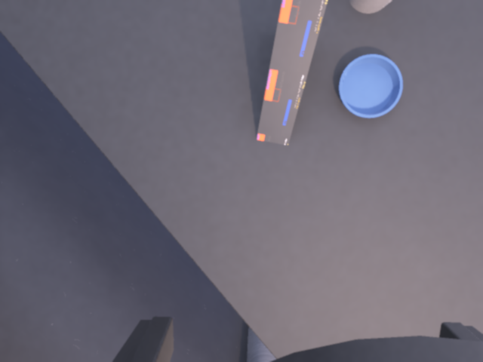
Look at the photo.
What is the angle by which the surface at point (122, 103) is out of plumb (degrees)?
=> 90
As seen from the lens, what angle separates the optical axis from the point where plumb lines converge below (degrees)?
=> 6
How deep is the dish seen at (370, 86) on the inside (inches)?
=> 0.5
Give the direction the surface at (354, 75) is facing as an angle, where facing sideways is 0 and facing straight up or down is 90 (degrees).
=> 90
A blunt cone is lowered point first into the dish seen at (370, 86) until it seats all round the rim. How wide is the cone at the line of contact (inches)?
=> 2.8
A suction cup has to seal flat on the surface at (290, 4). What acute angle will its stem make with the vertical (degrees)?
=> 35
